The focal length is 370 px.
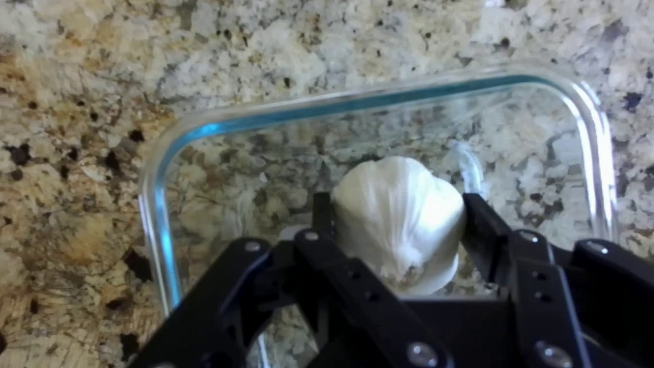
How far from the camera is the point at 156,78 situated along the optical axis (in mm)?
187

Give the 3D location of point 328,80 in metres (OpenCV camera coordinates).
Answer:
(-0.001, -0.053, 0.188)

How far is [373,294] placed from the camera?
0.290 feet

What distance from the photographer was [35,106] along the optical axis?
18.7cm

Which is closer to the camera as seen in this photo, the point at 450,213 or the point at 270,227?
the point at 450,213

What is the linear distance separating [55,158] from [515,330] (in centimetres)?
21.3

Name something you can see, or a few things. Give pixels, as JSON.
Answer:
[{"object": "glass bowl", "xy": [336, 107]}]

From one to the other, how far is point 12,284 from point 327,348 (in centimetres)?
19.9

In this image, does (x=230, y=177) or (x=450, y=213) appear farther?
(x=230, y=177)

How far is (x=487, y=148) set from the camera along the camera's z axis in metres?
0.193

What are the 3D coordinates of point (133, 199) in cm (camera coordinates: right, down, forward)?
(-10.0, 0.7, 19.1)

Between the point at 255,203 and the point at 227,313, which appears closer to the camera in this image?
the point at 227,313

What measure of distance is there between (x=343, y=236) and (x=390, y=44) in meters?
0.101

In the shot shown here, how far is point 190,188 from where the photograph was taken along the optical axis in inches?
7.52

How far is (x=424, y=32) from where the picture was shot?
0.616ft

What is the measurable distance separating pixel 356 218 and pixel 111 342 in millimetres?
150

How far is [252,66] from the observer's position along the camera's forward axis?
0.614 feet

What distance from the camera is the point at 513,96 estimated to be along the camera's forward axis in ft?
0.626
